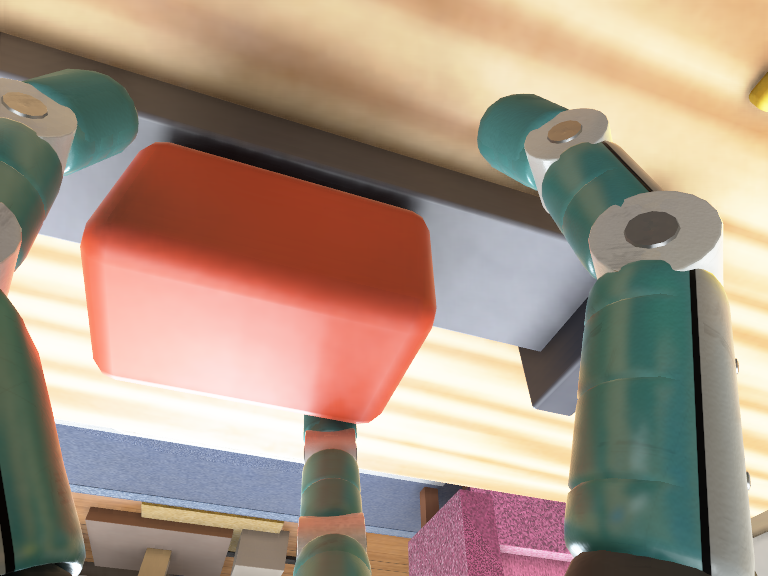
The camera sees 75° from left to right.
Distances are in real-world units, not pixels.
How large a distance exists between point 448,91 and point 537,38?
31 mm

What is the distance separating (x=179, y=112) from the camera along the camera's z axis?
0.154 m

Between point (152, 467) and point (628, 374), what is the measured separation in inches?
89.63

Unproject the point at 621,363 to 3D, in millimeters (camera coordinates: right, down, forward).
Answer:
(30, 9, 62)

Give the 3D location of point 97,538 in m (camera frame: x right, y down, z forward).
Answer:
(-1.394, 1.219, 2.432)

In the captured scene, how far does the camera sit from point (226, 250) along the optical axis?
11.9cm

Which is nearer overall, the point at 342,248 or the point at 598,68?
the point at 342,248

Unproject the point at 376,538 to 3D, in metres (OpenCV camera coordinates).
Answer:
(-0.038, 1.281, 2.555)

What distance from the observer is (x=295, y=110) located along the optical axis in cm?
17.2

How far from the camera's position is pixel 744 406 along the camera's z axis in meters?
0.292

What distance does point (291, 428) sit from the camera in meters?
0.314

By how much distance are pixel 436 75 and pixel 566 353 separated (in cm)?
11.8

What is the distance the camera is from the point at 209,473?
2032 millimetres

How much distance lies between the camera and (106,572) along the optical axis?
9.277 ft

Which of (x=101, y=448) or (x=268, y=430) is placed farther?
(x=101, y=448)

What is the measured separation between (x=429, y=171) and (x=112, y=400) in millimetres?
237

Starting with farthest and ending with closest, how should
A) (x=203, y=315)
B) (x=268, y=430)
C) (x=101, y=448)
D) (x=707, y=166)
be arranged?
(x=101, y=448) > (x=268, y=430) > (x=707, y=166) > (x=203, y=315)

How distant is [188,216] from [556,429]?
0.875 ft

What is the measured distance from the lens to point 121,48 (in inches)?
6.22

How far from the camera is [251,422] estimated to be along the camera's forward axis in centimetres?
31.0

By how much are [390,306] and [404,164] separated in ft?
0.227

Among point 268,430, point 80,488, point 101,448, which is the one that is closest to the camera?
point 268,430

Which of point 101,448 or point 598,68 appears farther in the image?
point 101,448
